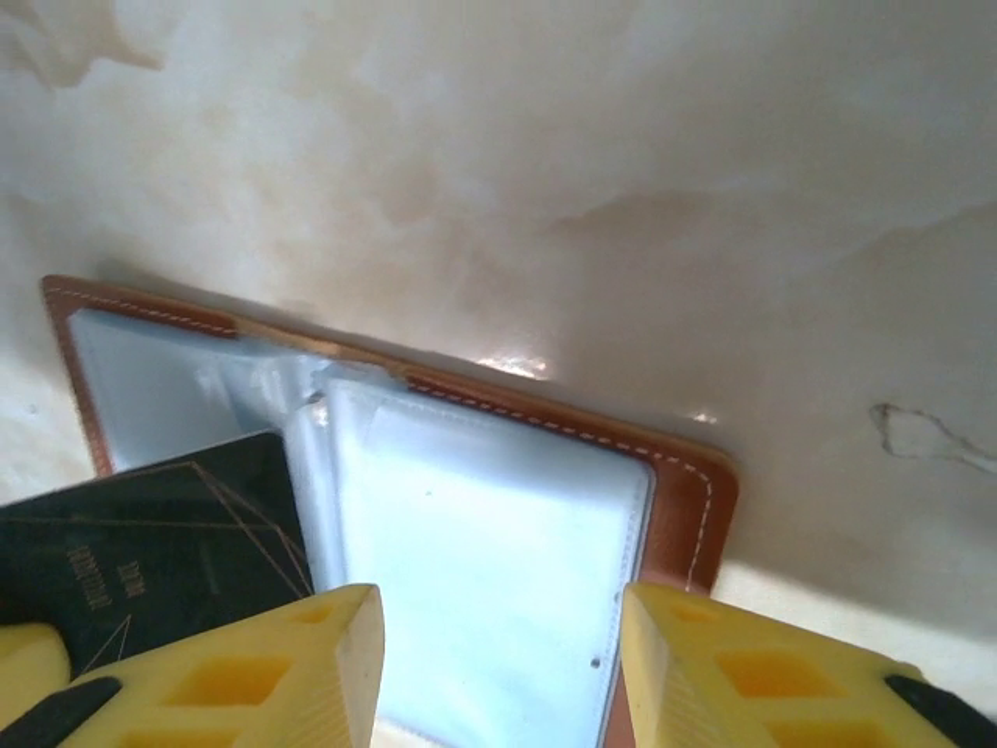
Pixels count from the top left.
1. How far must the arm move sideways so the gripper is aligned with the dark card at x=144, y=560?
2.8in left
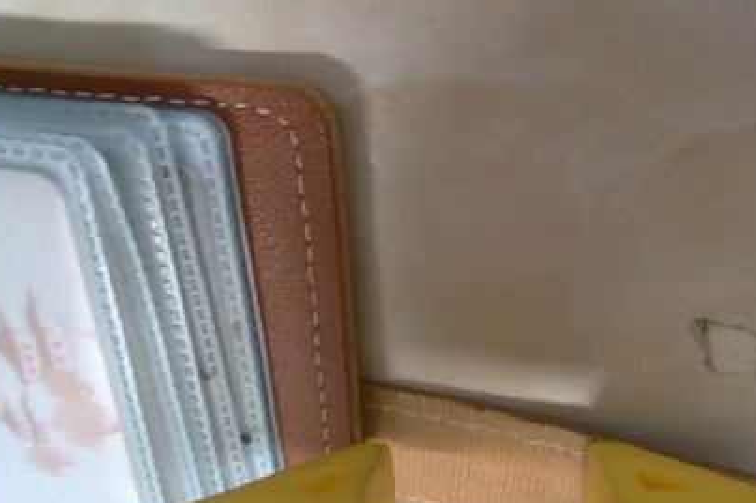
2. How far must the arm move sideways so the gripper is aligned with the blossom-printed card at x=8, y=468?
2.6in left
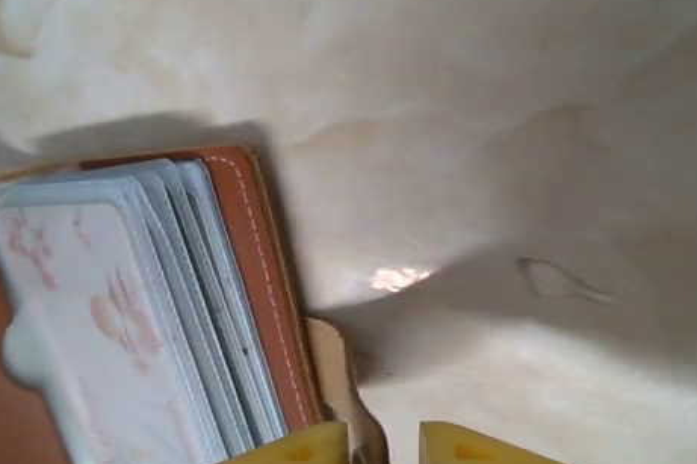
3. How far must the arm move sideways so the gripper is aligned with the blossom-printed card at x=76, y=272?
2.9in left
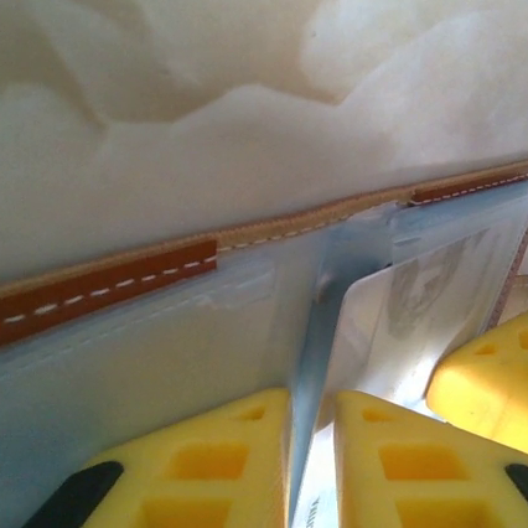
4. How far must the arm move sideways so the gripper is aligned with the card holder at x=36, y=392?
1.4in left
